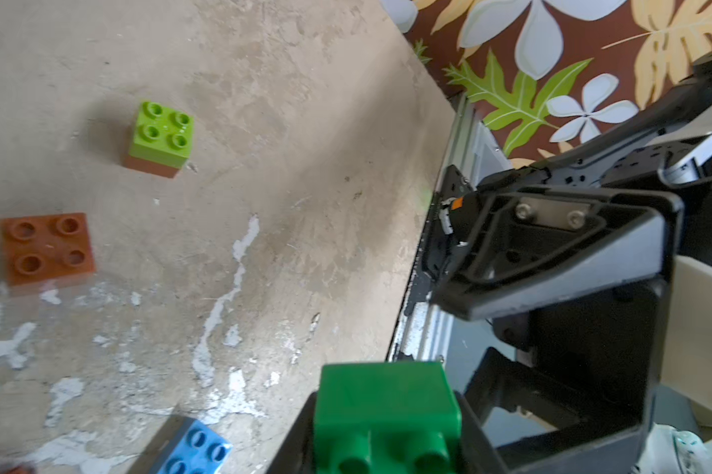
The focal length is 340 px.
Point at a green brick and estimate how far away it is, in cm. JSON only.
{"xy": [387, 409], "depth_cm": 7.5}
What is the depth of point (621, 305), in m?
0.131
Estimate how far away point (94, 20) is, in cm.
24.7
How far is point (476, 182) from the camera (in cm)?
61.8
